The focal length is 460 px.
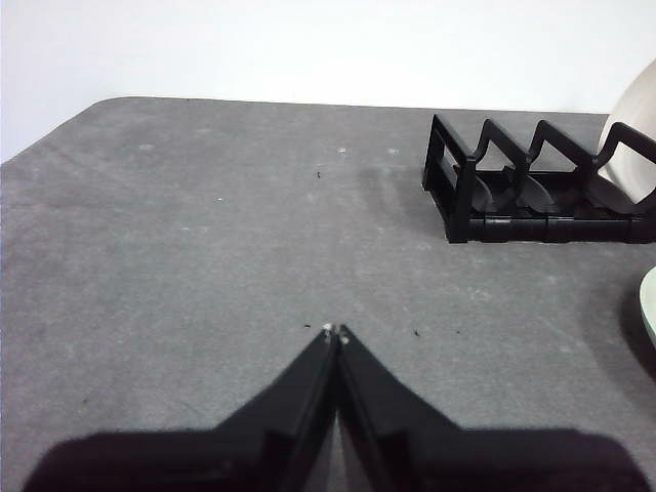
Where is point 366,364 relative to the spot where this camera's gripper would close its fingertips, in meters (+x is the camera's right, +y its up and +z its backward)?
(0.007, 0.001, 0.029)

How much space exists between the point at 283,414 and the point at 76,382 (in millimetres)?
230

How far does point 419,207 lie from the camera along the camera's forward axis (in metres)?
0.464

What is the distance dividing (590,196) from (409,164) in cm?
19.6

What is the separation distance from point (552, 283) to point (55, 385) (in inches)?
13.53

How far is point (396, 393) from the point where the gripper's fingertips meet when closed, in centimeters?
4.3

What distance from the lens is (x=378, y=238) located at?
0.410m

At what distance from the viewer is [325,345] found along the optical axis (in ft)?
0.373

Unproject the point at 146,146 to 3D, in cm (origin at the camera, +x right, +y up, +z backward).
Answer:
(-23.0, 12.2, -56.6)

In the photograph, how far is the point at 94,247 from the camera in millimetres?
376

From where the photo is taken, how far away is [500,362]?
29.0 centimetres

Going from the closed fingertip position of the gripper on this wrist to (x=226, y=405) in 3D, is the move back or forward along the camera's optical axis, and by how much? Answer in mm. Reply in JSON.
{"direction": "forward", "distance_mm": 121}

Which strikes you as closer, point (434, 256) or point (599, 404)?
point (599, 404)

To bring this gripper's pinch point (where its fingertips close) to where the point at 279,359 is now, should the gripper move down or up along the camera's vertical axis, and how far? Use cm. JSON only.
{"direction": "down", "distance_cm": 4.2}

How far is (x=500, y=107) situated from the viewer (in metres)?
0.773

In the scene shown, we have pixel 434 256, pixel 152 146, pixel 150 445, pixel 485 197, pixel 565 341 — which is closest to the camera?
pixel 150 445

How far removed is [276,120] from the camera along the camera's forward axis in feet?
2.209

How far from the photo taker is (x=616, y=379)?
0.280 metres

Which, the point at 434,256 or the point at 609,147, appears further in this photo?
the point at 609,147

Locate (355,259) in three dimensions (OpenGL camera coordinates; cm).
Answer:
(1.6, -1.1, -38.0)

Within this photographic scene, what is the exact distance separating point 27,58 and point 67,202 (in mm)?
415

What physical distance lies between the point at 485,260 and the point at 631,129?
217 millimetres

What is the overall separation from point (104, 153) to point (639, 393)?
21.83 inches

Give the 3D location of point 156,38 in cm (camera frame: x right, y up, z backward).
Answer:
(-26.6, 30.9, -69.5)

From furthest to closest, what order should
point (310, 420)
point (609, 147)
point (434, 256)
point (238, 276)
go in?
point (609, 147) → point (434, 256) → point (238, 276) → point (310, 420)

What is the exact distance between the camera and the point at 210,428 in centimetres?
22.5

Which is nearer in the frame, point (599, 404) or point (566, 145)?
point (599, 404)
